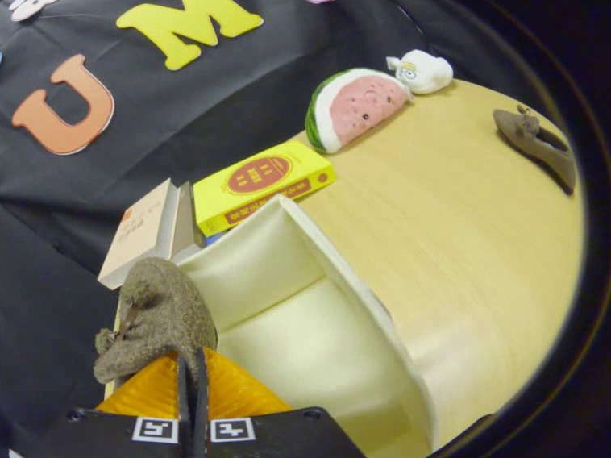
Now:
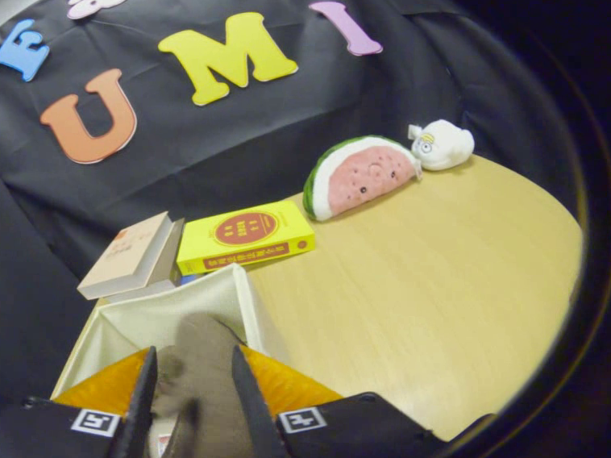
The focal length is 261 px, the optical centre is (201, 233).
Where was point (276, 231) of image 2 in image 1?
[292, 170]
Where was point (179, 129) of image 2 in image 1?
[159, 97]
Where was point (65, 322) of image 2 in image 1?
[95, 319]
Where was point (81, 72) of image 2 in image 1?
[41, 67]
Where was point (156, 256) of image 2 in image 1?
[172, 224]
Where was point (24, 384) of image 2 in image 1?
[70, 395]
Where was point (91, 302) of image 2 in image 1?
[115, 292]
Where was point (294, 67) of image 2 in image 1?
[259, 19]
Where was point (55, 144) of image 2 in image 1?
[34, 143]
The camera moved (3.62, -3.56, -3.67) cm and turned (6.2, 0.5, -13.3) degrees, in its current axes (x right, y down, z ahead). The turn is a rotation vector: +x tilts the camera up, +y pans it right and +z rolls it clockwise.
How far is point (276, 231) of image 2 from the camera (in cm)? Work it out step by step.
In image 1: (292, 170)
Lens distortion: too large to triangulate
Depth by eye ≈ 46.7 cm
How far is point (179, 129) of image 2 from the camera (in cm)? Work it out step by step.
In image 1: (159, 97)
Lens distortion: too large to triangulate
Depth by eye ≈ 71.8 cm
